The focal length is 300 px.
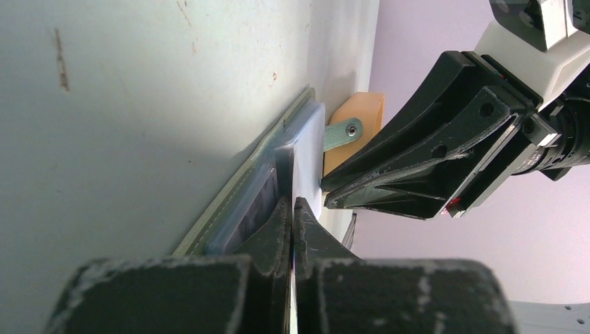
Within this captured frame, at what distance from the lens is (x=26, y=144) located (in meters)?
0.052

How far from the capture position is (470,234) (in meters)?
0.677

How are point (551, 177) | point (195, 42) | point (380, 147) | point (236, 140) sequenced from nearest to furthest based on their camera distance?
point (195, 42) → point (236, 140) → point (380, 147) → point (551, 177)

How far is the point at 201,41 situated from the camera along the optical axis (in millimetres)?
93

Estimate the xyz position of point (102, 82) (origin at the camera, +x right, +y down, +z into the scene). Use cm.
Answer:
(-4.2, -1.8, 6.4)

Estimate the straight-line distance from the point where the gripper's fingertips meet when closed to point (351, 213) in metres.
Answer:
0.542

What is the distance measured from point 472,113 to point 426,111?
0.101ft

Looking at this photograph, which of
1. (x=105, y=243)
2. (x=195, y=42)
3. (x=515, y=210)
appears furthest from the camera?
(x=515, y=210)

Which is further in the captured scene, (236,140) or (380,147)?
(380,147)

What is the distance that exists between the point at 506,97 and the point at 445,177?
0.063m

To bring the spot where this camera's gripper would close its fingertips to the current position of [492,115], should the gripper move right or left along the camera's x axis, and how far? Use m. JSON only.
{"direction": "right", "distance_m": 0.104}

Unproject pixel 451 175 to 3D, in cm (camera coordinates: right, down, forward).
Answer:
(10.1, 0.5, 19.4)

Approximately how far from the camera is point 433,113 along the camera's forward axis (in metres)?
0.191

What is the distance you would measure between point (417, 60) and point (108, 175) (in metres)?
0.697

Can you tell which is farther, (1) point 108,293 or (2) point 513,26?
(2) point 513,26

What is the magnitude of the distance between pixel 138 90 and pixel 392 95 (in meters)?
0.673

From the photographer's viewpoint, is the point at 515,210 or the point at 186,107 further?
the point at 515,210

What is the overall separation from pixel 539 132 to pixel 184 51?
172mm

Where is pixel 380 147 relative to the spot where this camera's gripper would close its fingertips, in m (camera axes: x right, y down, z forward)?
(0.059, -0.031, 0.053)

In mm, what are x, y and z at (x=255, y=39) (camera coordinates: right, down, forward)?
(-17, -54, 126)

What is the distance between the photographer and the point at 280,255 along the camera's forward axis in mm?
79

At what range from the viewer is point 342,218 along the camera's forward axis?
0.523 m

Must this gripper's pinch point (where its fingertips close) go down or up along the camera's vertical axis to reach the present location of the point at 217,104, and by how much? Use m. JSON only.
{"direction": "up", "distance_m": 0.040}

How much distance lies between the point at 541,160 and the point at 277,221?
193mm

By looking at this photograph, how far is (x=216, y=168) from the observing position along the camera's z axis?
0.368ft

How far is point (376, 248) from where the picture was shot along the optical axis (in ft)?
2.480

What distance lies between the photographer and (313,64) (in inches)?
8.38
